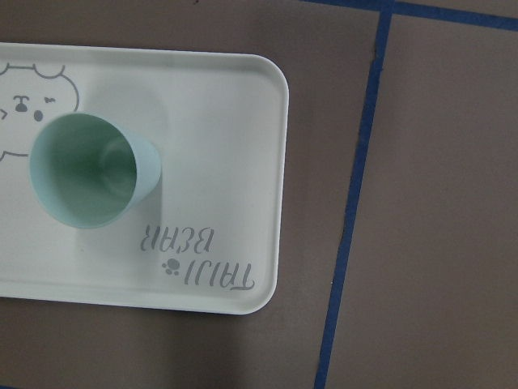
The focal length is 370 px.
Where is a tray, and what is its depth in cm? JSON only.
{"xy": [197, 247], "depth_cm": 33.7}
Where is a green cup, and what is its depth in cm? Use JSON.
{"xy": [92, 168], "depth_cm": 31.9}
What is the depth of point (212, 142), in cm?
32.6
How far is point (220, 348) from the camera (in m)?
0.348
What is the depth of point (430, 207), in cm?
32.8
